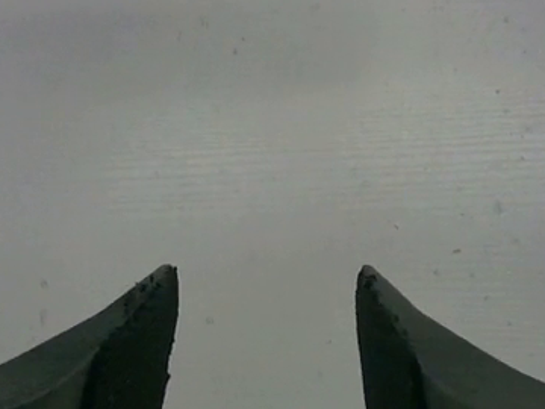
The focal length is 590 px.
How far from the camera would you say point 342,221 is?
293 mm

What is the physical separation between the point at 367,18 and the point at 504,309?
163mm

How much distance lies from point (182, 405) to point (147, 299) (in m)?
0.245

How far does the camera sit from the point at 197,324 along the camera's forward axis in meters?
0.324

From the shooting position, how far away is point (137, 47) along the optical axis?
27.2 cm

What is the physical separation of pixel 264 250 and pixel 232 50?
0.329 ft

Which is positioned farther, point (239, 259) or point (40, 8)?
point (239, 259)

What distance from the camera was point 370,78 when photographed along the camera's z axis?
26.5 cm

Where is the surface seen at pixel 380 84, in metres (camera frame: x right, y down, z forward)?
(0.049, -0.054, 0.266)

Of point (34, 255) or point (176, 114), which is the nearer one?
point (176, 114)

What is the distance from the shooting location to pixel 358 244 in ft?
0.971

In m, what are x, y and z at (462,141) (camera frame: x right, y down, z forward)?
(0.088, -0.029, 0.272)

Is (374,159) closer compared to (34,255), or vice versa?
(374,159)

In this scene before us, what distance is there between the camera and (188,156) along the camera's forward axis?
11.37 inches

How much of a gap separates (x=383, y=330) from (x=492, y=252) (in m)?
0.197

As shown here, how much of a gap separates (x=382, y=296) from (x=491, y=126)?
6.62 inches

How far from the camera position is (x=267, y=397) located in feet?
1.105

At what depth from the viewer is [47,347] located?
9.6 cm

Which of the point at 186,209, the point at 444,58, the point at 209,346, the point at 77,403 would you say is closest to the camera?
the point at 77,403

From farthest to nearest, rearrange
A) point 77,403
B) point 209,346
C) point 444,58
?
point 209,346 > point 444,58 > point 77,403

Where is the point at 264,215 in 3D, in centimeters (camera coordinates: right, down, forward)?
(-0.4, 0.6, 29.6)

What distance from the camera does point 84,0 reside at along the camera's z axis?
0.267 meters

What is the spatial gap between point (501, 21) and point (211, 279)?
0.613ft
